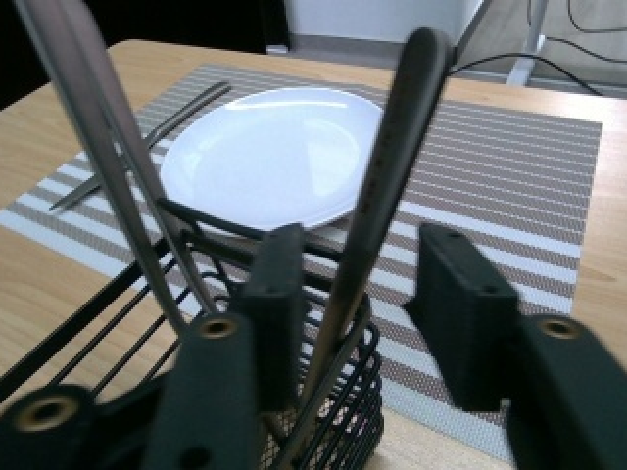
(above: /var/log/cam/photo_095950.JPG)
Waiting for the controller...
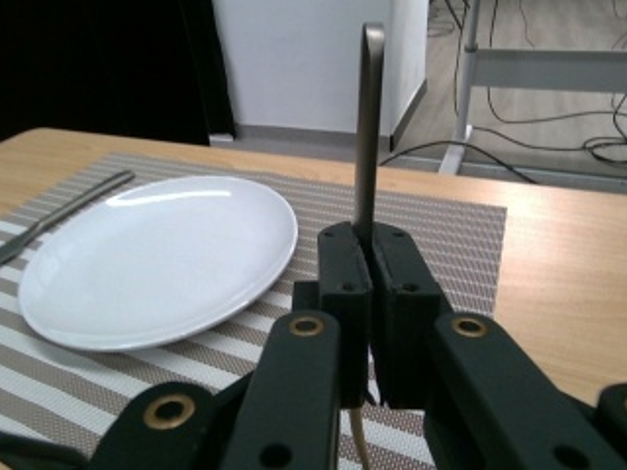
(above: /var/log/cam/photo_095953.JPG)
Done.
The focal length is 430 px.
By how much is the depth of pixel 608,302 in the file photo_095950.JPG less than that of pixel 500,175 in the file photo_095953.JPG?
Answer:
136.9 cm
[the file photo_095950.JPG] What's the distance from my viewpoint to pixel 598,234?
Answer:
27.7 cm
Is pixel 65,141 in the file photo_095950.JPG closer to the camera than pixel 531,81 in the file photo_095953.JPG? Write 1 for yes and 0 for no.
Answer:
1
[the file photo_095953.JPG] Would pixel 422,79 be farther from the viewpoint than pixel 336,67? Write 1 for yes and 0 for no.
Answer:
1
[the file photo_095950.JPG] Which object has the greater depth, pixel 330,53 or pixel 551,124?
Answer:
pixel 330,53
